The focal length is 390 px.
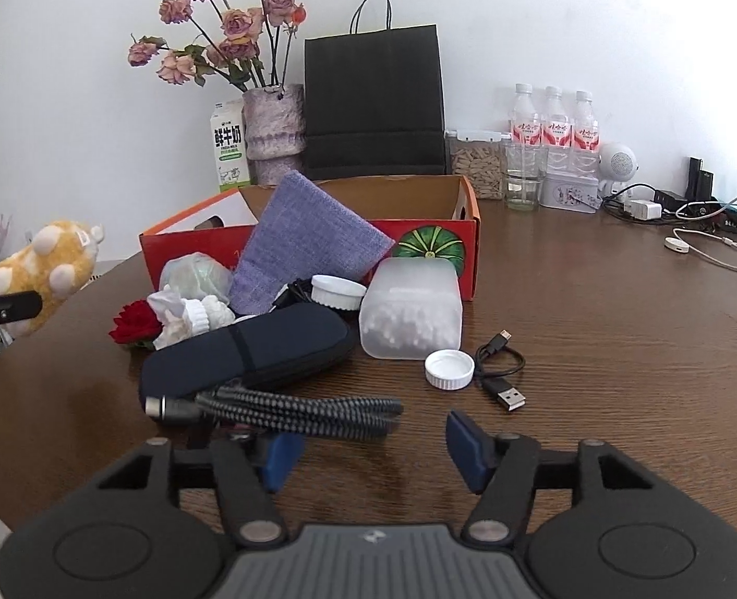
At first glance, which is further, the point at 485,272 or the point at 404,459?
the point at 485,272

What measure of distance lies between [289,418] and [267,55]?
2.507 ft

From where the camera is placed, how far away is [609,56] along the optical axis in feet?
1.82

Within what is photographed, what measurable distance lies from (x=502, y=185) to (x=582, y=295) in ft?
1.28

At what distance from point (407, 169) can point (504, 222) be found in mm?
219

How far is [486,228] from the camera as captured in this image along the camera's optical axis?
19.96 inches

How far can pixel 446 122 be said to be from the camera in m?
0.71

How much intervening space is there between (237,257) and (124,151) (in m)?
0.91

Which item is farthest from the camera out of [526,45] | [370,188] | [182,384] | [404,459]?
[526,45]

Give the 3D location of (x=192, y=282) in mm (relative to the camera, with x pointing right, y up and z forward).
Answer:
(-131, 14, 268)

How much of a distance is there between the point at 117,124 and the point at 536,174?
109.0cm

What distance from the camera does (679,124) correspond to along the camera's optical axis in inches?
22.19

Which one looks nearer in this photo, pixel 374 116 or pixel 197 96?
pixel 374 116

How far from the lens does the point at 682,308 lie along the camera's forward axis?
0.28 metres

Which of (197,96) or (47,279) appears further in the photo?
(197,96)

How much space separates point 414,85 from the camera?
23.47 inches

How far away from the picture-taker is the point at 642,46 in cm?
51.6

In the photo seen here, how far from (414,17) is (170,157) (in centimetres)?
68.8

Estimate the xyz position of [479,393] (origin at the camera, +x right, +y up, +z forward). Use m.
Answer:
(0.066, -0.055, 0.218)

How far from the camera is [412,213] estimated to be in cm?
51.5

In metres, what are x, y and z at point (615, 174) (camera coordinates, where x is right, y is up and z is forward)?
(0.474, 0.251, 0.613)

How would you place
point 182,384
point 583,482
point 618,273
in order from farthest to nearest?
point 618,273, point 182,384, point 583,482

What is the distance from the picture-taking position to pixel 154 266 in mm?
355
